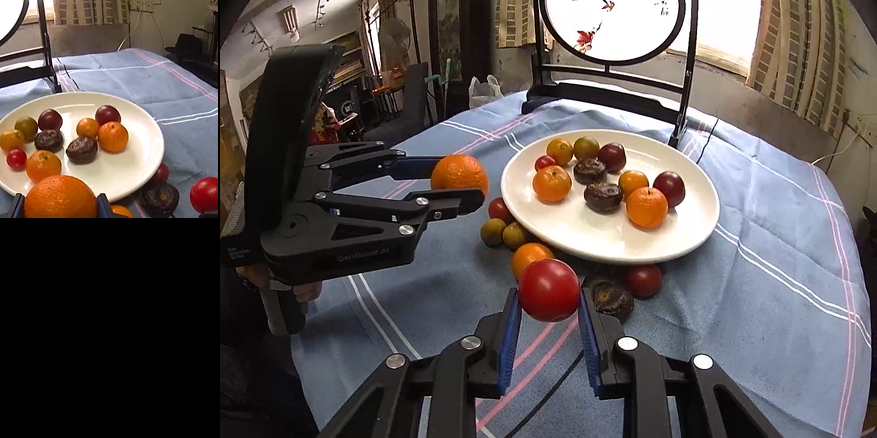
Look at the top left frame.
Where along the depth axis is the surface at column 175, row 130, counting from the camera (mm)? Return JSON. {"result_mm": 357}
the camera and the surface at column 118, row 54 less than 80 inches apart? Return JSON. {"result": true}
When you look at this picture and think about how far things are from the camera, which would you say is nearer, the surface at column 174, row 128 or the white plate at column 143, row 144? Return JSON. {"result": "white plate at column 143, row 144"}
